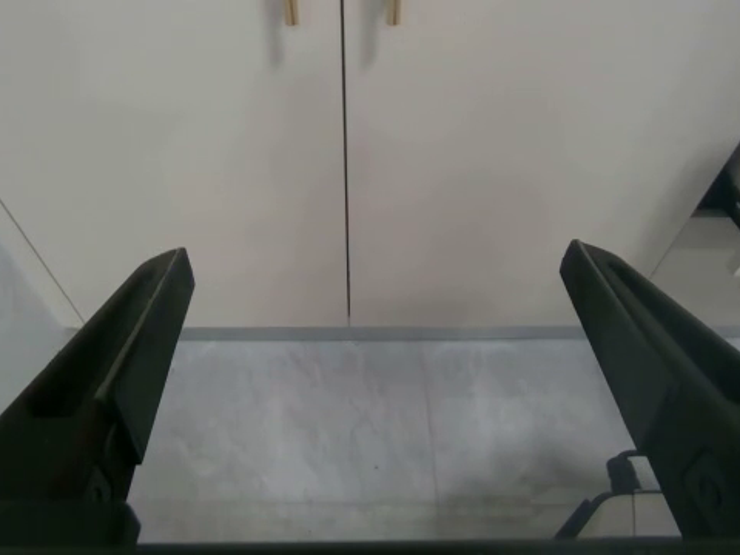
### Distance of pixel column 387, row 517 from the lens?
Options: 25.9 inches | 40.4 inches | 16.6 inches
25.9 inches

### Distance of pixel column 440, row 335 from the lens?
Options: 144.1 inches | 54.3 inches | 88.5 inches | 33.3 inches
33.3 inches

### Distance of pixel column 91, row 128 from the lens?
Options: 18.6 inches | 5.1 inches | 9.8 inches | 2.7 inches
18.6 inches

### Distance of pixel column 211, row 478 from the lens?
Options: 26.7 inches | 95.0 inches | 50.3 inches
26.7 inches

### Distance of pixel column 158, row 141 from the lens?
Options: 10.5 inches | 19.2 inches
19.2 inches

### Distance of pixel column 628, row 244 from the lens?
Options: 55.5 inches | 121.6 inches | 25.3 inches | 11.5 inches
25.3 inches

